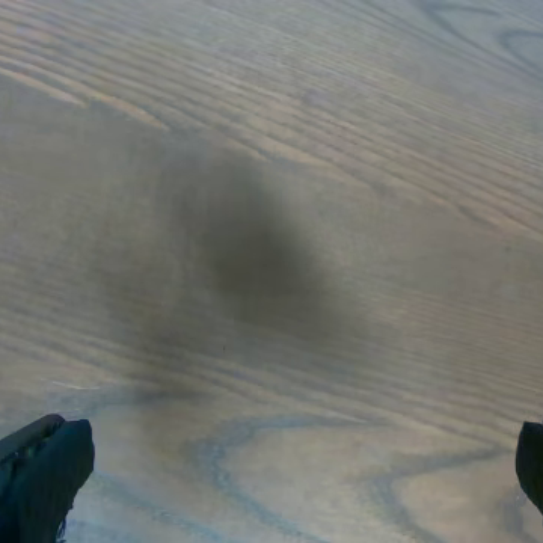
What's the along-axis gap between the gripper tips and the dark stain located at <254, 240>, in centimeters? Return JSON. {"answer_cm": 25.3}
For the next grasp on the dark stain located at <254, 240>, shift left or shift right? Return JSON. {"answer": "left"}
